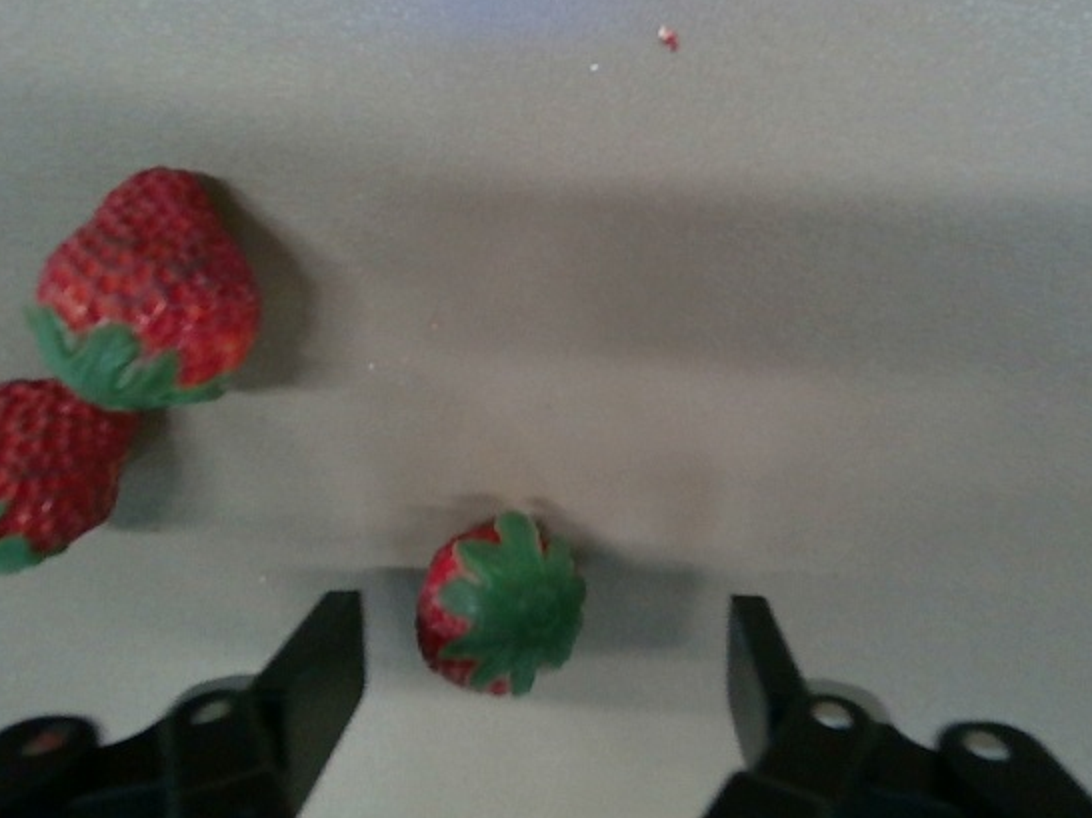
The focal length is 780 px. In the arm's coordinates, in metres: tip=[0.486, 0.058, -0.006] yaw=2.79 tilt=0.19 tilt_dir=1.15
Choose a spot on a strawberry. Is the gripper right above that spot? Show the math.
Strawberry: pixel (147, 315)
Spot straight below the gripper: (552, 624)
Offset right in the picture: about -0.057 m
Offset up in the picture: about 0.076 m
Picture right, in the arm's axes = (cos(yaw), sin(yaw)) = (cos(2.79), sin(2.79)) = (-0.939, 0.344)
Picture up, in the arm's axes = (-sin(yaw), cos(yaw)) = (-0.344, -0.939)
Move = offset right * picture right + offset up * picture up = -0.057 * (-0.939, 0.344) + 0.076 * (-0.344, -0.939) = (0.027, -0.091) m
New position = tip + move = (0.486, 0.058) + (0.027, -0.091) = (0.513, -0.033) m
Length of the move = sqrt(0.027^2 + (-0.091)^2) = 0.095 m
Lined up (within 0.02 m)? 0.095 >= 0.02, so no
